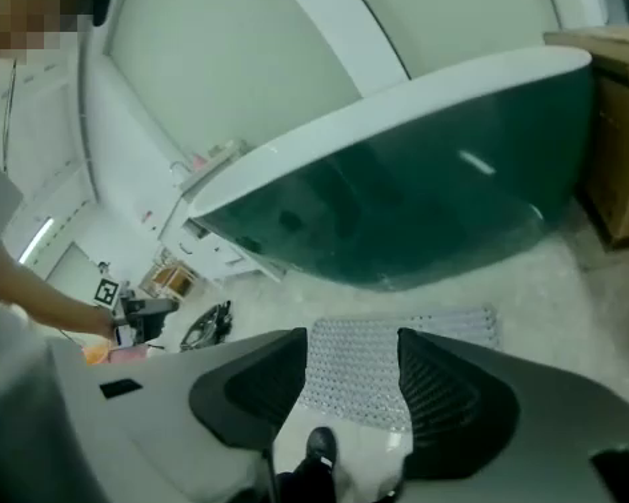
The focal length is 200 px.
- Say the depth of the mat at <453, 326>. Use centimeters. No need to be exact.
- Somewhere near 47cm.
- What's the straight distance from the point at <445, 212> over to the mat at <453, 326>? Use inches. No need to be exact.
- ~14in
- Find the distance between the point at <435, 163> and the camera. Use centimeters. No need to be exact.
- 25cm, roughly.
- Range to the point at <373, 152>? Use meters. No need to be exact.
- About 0.26m.
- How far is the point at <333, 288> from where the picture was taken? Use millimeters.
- The point at <333, 288> sits about 927mm away.
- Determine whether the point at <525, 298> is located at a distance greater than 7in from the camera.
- Yes.
